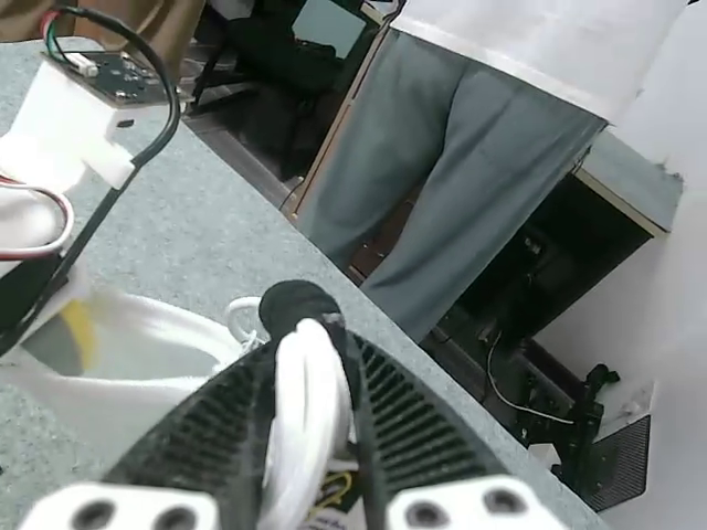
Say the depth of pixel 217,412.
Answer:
The depth is 9.4cm.
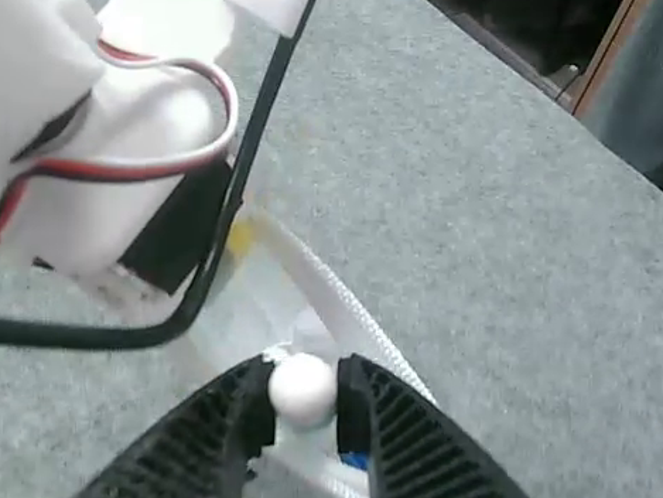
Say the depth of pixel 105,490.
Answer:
The depth is 9.0cm.
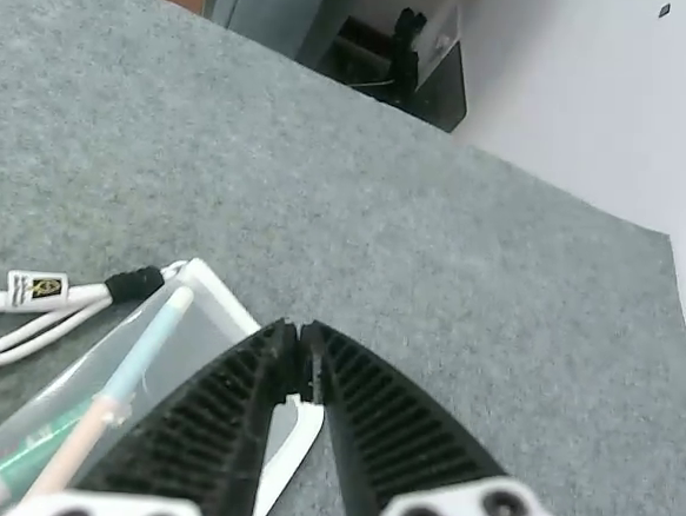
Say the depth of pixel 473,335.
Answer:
The depth is 35.7cm.
